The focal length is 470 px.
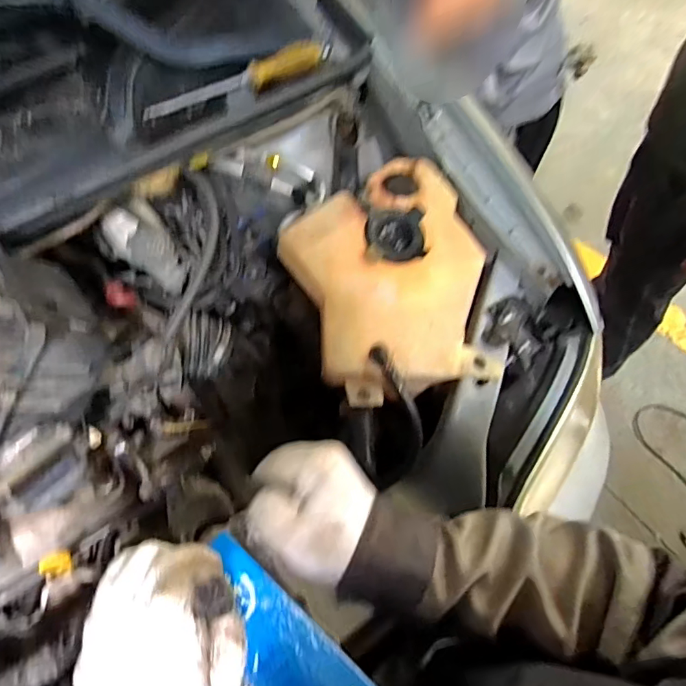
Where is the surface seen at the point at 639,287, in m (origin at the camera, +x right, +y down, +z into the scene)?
(0.746, -0.137, 1.190)

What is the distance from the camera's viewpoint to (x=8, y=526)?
0.589 m

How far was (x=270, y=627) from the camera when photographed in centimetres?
29.0

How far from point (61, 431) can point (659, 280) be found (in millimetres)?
1251

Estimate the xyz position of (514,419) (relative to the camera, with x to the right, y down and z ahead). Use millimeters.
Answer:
(222, 99, 606)

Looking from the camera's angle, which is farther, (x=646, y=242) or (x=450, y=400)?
(x=646, y=242)

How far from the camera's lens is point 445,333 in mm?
586

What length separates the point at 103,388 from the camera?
2.154ft

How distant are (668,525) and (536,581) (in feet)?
5.096

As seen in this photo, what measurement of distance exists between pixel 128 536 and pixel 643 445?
5.434ft

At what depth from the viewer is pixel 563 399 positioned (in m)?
0.630

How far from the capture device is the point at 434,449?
0.587 m

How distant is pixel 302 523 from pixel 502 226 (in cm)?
52.0

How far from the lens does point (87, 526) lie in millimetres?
621

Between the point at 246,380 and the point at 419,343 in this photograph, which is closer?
the point at 419,343

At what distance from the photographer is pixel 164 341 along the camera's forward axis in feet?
1.908

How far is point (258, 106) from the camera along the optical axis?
25.65 inches

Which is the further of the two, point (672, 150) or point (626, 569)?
point (672, 150)

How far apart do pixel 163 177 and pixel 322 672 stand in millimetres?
576

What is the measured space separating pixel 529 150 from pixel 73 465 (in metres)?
1.206

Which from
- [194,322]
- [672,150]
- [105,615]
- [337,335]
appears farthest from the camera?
[672,150]

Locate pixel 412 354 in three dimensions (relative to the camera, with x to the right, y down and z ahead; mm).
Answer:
(86, 14, 574)

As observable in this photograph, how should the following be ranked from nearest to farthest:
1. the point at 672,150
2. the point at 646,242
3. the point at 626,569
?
the point at 626,569
the point at 672,150
the point at 646,242
